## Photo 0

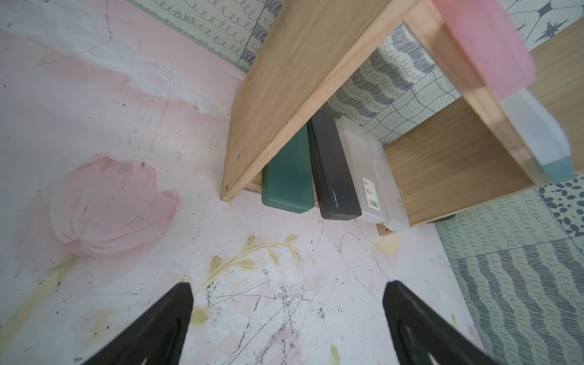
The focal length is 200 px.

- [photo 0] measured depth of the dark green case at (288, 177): 26.6 cm
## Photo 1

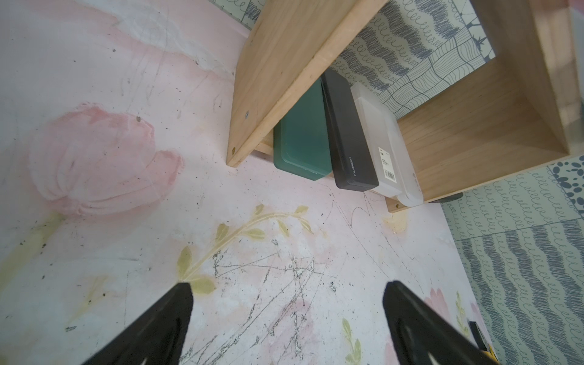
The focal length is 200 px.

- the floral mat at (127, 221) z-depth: 18.6 cm
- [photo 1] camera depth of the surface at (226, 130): 28.9 cm
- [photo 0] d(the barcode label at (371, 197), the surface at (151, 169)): 34.4 cm
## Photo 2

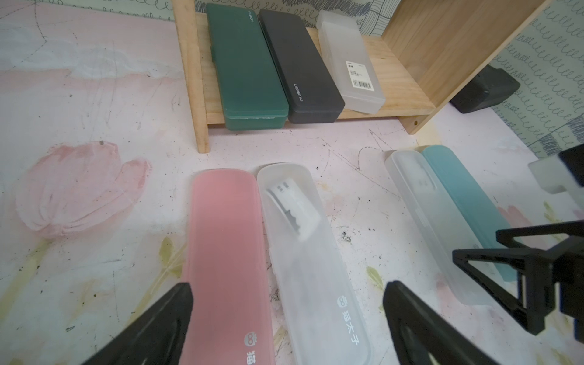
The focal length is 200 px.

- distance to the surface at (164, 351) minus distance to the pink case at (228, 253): -12.5 cm
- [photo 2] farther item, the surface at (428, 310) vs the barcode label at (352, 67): The barcode label at (352, 67)
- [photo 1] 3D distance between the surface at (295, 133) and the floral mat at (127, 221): 18.3 cm
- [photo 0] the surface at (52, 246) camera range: 18.4 cm
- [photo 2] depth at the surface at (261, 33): 27.8 cm
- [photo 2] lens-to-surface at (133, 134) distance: 26.1 cm
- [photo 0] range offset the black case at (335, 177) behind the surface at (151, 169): 6.6 cm
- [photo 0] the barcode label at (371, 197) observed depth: 36.8 cm
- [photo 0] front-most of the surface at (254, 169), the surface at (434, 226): The surface at (254, 169)
